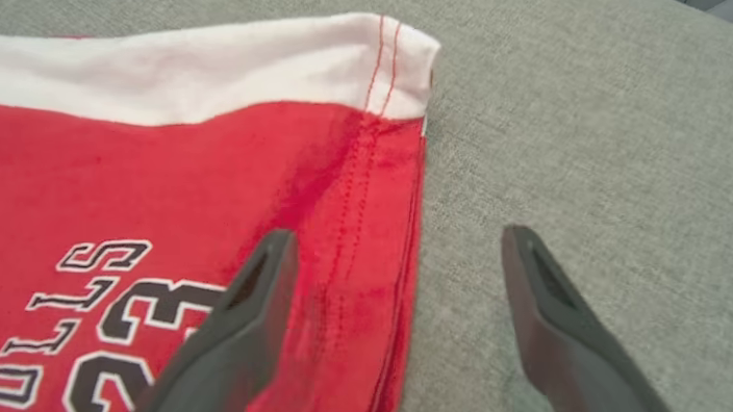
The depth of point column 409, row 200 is 5.8 in.
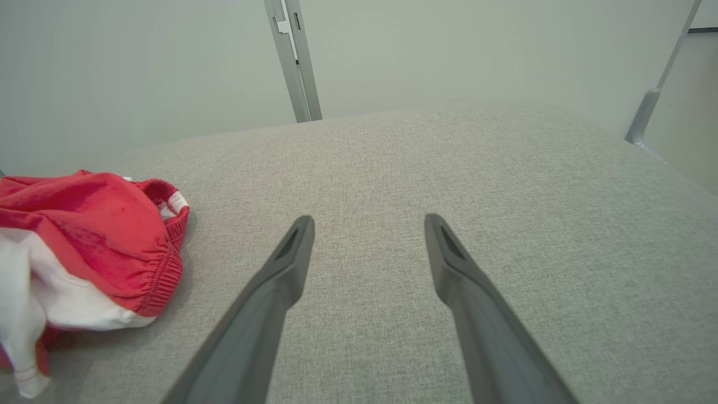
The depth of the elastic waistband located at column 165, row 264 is 7.6 in.
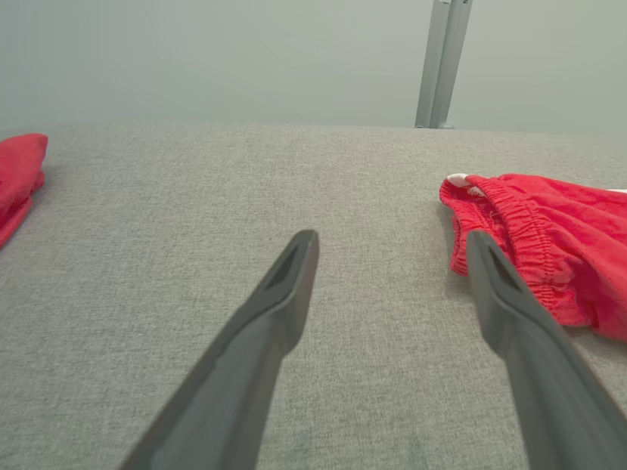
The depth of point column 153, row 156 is 12.7 in.
